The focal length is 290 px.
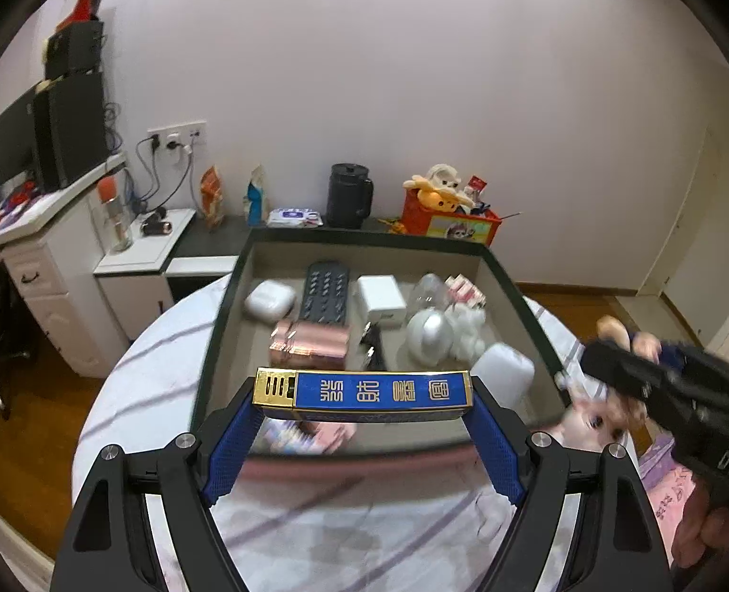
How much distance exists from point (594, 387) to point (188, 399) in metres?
0.420

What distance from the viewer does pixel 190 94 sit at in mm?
700

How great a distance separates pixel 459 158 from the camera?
1.039m

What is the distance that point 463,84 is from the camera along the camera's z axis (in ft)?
2.735

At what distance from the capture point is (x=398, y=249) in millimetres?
329

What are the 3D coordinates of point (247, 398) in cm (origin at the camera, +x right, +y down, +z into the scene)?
(-4.1, 3.6, 9.3)

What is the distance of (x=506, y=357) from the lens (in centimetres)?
20.3

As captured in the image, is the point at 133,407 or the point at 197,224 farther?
the point at 197,224

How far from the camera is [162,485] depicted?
0.150 ft

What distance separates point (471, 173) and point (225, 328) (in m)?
1.172

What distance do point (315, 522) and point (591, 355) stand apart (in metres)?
0.186

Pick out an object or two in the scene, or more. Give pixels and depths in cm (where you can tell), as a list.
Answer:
- silver ball (432, 332): 23.7 cm
- white cup (503, 374): 20.0 cm
- white desk (50, 256)
- white charger (380, 301): 27.9 cm
- open tray (225, 299): 21.5 cm
- striped white cloth (144, 370): 20.3 cm

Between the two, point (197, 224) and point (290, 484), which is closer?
point (290, 484)

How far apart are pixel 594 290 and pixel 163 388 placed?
2549 millimetres

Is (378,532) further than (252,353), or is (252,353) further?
(252,353)

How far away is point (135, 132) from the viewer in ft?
2.356

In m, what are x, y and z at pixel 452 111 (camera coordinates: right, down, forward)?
(0.332, -0.694, 0.908)

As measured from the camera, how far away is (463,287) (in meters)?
0.284
